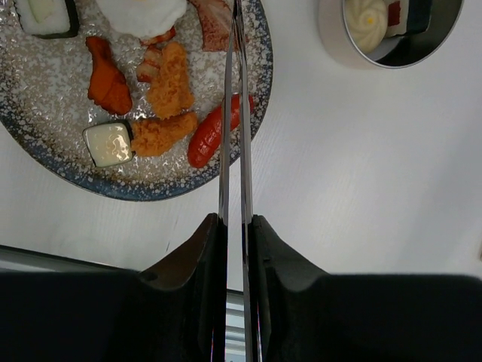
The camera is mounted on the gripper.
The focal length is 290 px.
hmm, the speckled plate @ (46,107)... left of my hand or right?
left

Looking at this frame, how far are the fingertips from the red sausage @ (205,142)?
165 millimetres

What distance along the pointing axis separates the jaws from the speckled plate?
164 millimetres

